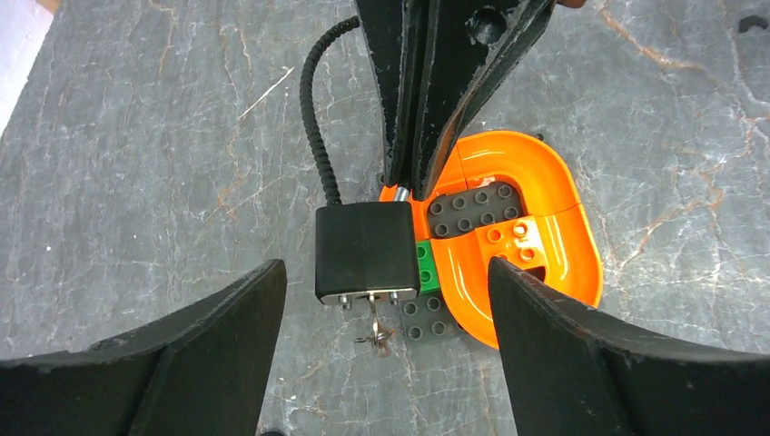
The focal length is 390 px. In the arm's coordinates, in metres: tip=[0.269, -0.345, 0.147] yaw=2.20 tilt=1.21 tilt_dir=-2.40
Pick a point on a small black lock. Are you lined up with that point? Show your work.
Small black lock: at (367, 268)
Spot straight below the gripper: (386, 268)
Offset right in the picture ~ 0.001 m
Offset up in the picture ~ -0.005 m
Picture right, in the arm's axes = (cos(yaw), sin(yaw)) = (cos(2.20), sin(2.20)) = (-0.589, 0.808)
Picture up, in the arm's axes = (-sin(yaw), cos(yaw)) = (-0.808, -0.589)
Move = offset right * picture right + offset up * picture up = 0.001 * (-0.589, 0.808) + (-0.005) * (-0.808, -0.589) = (0.003, 0.004) m
Target = tip + move = (0.269, -0.345) + (0.003, 0.004) = (0.272, -0.341) m
Distance to move = sqrt(0.003**2 + 0.004**2) = 0.005 m
Lined up (within 0.02 m)? 0.005 < 0.02, so yes
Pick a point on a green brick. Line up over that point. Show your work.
Green brick: at (434, 285)
Spot straight below the gripper: (386, 268)
Offset right in the picture ~ 0.001 m
Offset up in the picture ~ 0.008 m (as if seen from straight overhead; perspective puts the point's pixel below the landing spot)
Picture right, in the arm's axes = (cos(yaw), sin(yaw)) = (cos(2.20), sin(2.20)) = (-0.589, 0.808)
Picture up, in the arm's axes = (-sin(yaw), cos(yaw)) = (-0.808, -0.589)
Move = offset right * picture right + offset up * picture up = 0.001 * (-0.589, 0.808) + 0.008 * (-0.808, -0.589) = (-0.007, -0.004) m
Target = tip + move = (0.269, -0.345) + (-0.007, -0.004) = (0.262, -0.349) m
Distance to move = sqrt((-0.007)**2 + (-0.004)**2) = 0.008 m
Lined up already (within 0.02 m)? 0.008 < 0.02, so yes
